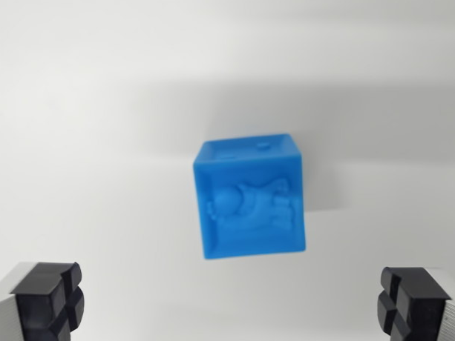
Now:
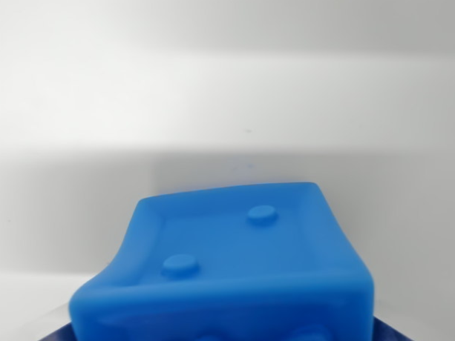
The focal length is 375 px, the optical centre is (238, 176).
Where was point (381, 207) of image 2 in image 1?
[323, 148]
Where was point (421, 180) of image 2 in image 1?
[343, 134]
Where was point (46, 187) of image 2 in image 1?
[151, 136]
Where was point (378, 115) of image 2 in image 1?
[320, 100]
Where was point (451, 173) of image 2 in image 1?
[358, 130]
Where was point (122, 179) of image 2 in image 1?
[190, 132]
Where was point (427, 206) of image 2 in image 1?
[346, 148]
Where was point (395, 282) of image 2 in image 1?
[331, 190]
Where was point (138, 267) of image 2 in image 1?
[210, 158]
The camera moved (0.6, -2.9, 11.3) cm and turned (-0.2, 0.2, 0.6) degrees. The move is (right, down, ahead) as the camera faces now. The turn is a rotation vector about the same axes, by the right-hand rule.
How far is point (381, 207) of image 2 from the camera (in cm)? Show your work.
In image 1: (323, 148)
Lens distortion: small
Without the rotation = (323, 148) rotated by (0.2, -0.2, -0.6) degrees = (321, 146)
Parallax in y = 146 - 207 = -61 px
Pixels from centre = 146 - 176 = -30 px
Depth = (focal length × move down - pixels from centre × move ahead) / parallax = (375 × (-2.9) - (-30) × 11.3) / (-61) = (-1087.5 - (-339)) / (-61) = -748.5 / (-61) = 12.3 cm
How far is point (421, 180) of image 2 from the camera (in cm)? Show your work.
In image 1: (343, 134)
Lens distortion: small
Without the rotation = (343, 134) rotated by (0.2, -0.2, -0.6) degrees = (341, 132)
Parallax in x = 341 - 421 = -80 px
Pixels from centre = 341 - 238 = 103 px
Depth = (focal length × move right - pixels from centre × move ahead) / parallax = (375 × 0.6 - 103 × 11.3) / (-80) = (225 - 1163.9) / (-80) = -938.9 / (-80) = 11.7 cm
